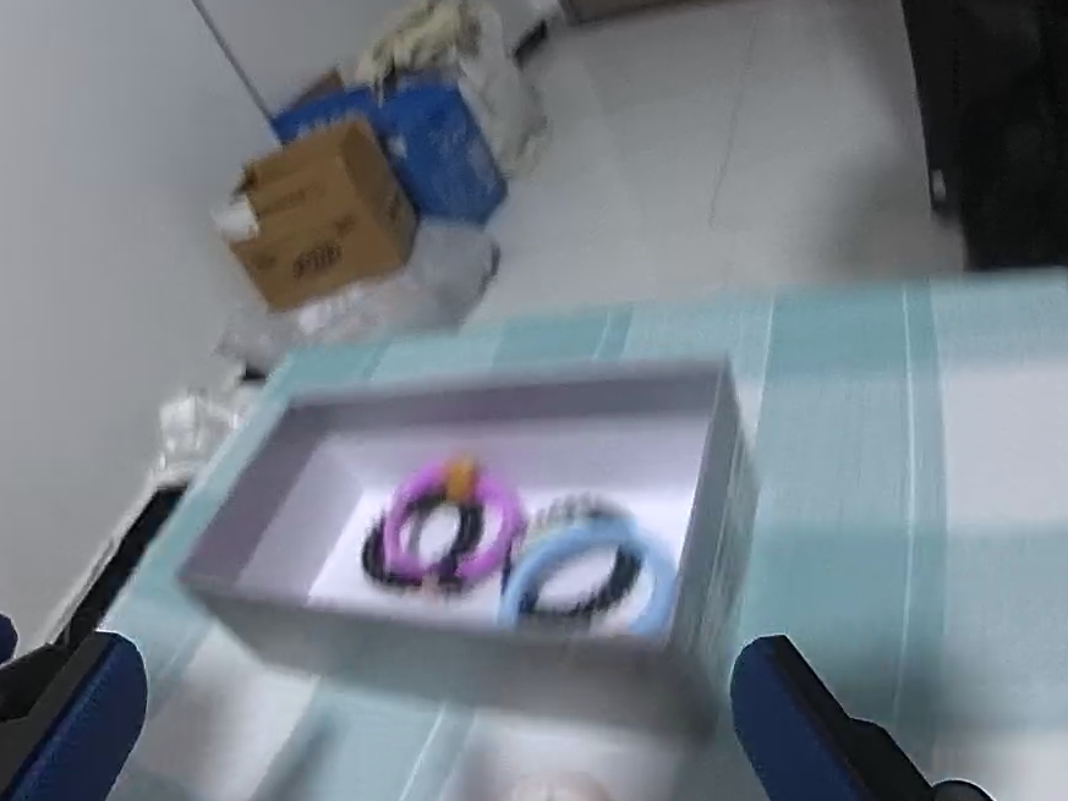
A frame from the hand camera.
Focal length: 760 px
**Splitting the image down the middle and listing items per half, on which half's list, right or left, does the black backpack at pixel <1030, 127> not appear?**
left

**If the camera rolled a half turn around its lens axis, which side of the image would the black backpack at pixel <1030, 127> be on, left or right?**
left

